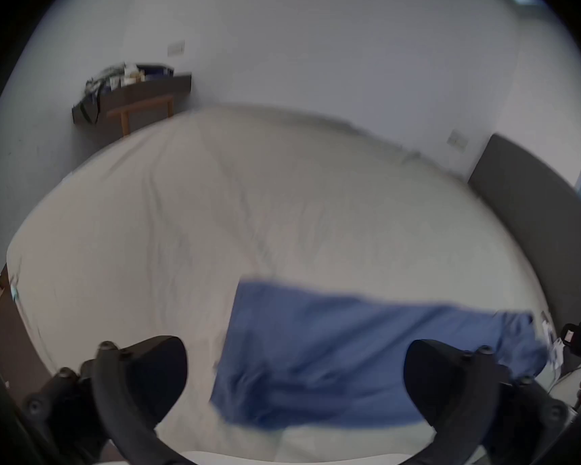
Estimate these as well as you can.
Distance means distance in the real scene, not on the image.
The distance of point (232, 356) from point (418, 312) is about 268 mm.
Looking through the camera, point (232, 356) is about 166 mm away.
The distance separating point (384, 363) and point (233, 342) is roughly 180 mm.
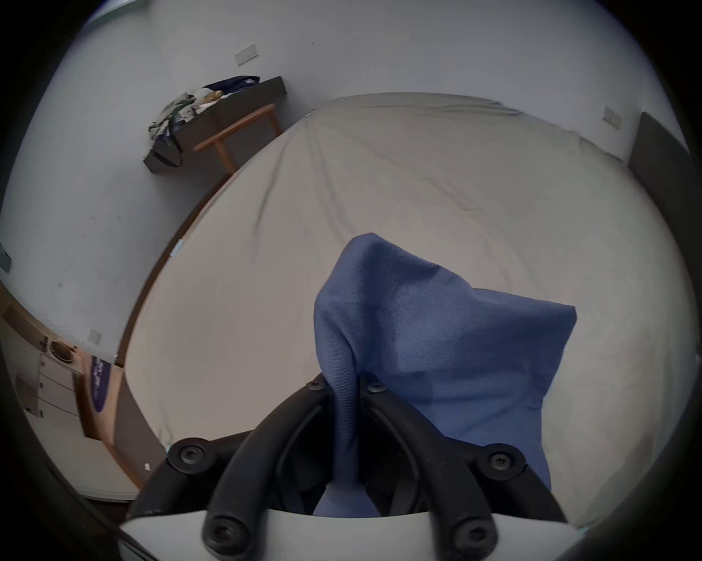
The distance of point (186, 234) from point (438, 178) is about 586 mm.
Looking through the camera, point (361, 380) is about 95 mm away.
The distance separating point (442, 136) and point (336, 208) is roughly 377 mm.
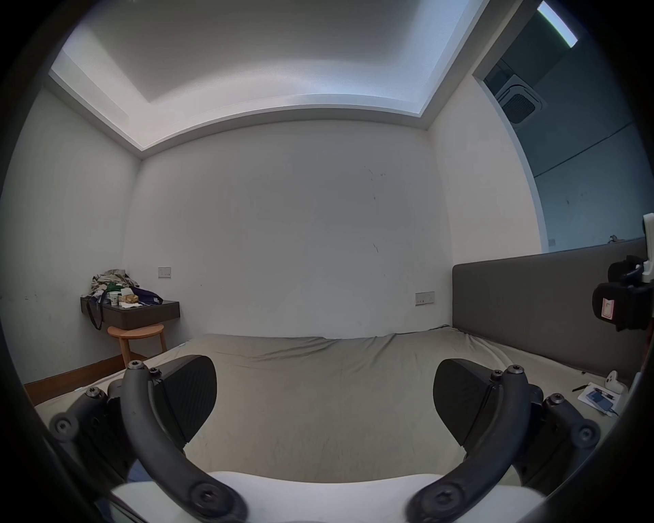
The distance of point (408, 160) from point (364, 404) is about 1738 mm.
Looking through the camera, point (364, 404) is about 549 mm away.
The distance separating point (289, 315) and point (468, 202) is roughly 1555 mm.
